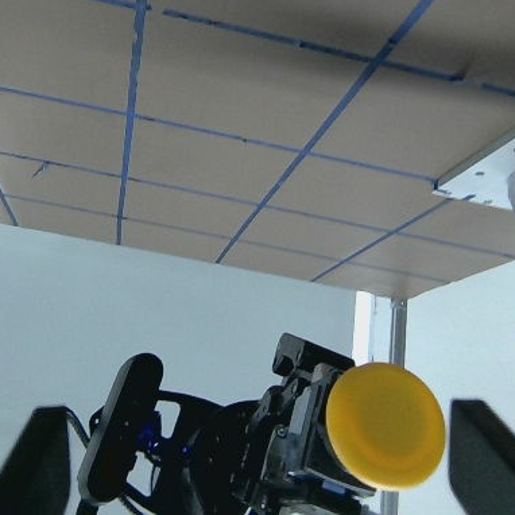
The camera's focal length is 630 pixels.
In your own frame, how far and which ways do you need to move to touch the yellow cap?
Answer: 0.058 m right / 0.043 m down / 0.088 m forward
